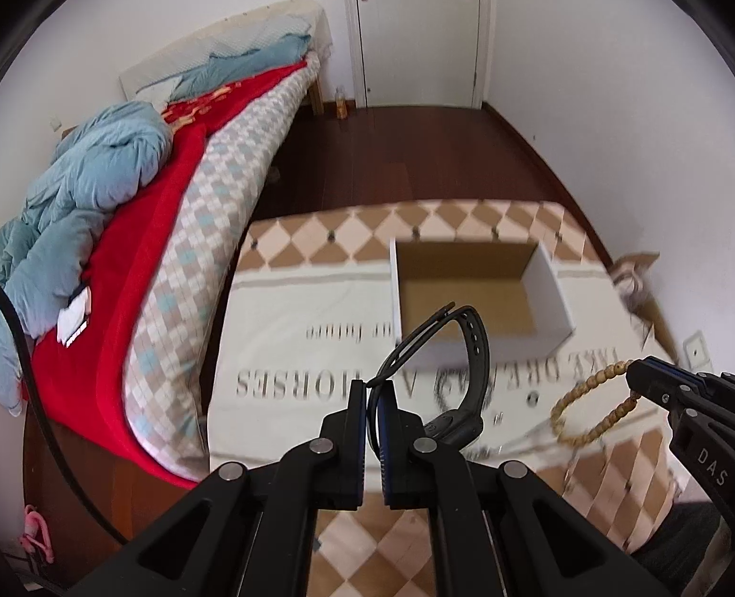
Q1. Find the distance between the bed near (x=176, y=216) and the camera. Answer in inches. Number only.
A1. 17.7

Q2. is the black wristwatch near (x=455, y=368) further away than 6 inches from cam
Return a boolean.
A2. true

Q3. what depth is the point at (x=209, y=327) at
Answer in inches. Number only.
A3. 16.1

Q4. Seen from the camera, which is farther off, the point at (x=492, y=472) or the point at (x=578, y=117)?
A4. point at (x=578, y=117)

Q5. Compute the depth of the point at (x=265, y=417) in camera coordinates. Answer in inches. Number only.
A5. 11.0

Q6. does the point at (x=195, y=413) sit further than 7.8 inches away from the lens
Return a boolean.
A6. true

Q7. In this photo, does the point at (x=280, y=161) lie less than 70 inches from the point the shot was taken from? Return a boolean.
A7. true

